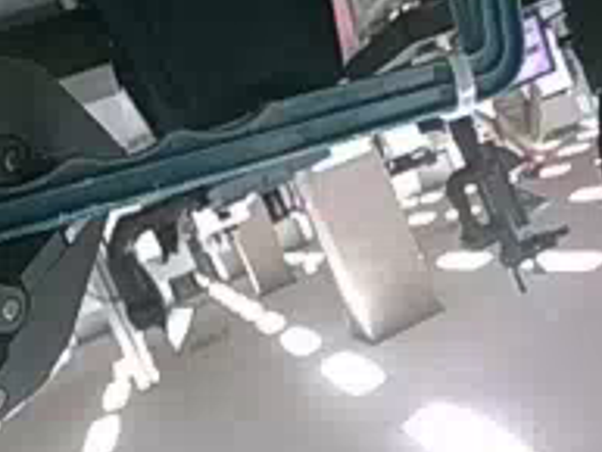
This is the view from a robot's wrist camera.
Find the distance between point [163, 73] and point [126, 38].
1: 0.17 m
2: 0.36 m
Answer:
1: 0.17 m
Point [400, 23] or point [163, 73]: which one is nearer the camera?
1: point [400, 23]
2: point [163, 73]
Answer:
1: point [400, 23]
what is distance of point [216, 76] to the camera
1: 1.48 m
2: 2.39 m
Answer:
2: 2.39 m
